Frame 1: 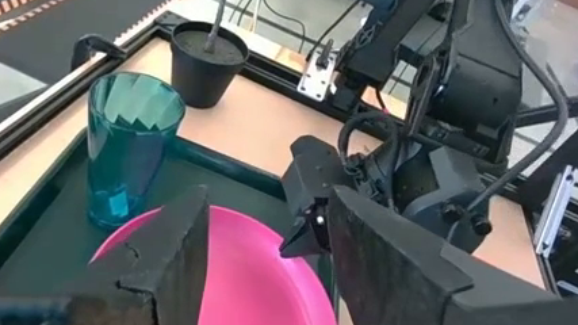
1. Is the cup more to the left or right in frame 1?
Left
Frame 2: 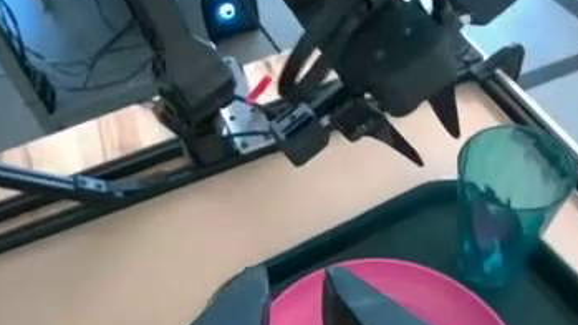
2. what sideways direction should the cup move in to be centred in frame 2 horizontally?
Left
